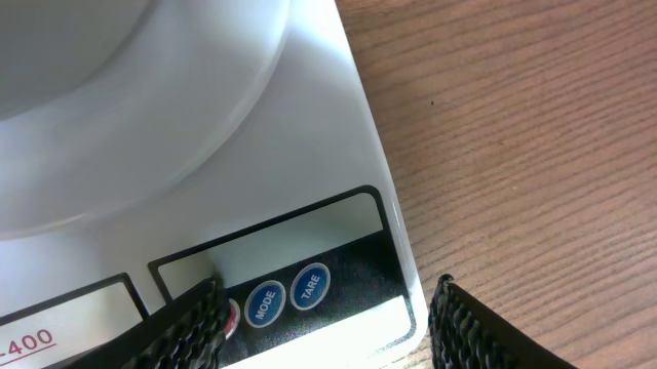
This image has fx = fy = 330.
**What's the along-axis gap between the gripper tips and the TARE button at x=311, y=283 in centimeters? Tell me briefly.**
The TARE button at x=311, y=283: 0.6 cm.

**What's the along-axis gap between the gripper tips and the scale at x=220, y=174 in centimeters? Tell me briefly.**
The scale: 1.1 cm.

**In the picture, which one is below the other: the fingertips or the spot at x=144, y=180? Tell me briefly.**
In the picture, the fingertips are below the spot at x=144, y=180.

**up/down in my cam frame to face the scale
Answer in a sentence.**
Move up in the image.

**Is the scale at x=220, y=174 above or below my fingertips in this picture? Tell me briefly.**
The scale at x=220, y=174 appears above the fingertips in the picture.

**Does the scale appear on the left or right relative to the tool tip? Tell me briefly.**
Left for the scale.

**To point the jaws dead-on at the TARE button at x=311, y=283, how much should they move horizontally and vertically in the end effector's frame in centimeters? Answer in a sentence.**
Correction is 0.5 cm to the left and 0.2 cm up.

